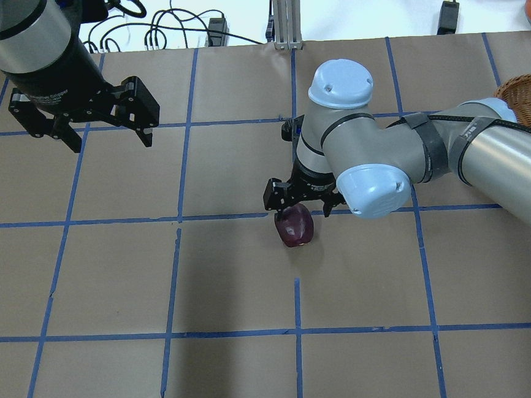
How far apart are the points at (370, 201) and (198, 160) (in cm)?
56.2
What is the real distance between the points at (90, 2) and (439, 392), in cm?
75.1
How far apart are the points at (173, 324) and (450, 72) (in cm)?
83.4
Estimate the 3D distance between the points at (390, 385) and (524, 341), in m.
0.253
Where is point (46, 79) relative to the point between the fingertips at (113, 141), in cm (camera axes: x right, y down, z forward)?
0.4, -2.7, -16.0
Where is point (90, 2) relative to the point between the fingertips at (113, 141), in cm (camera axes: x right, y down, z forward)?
2.3, -12.0, -11.5
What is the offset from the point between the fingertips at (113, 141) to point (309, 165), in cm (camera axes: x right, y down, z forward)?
25.5, 2.0, 7.7
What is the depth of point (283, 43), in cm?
104.9
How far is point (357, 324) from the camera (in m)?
0.788
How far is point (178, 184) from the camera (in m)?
0.929
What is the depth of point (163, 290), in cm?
83.2
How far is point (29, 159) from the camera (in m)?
0.982
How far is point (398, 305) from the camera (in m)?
0.798
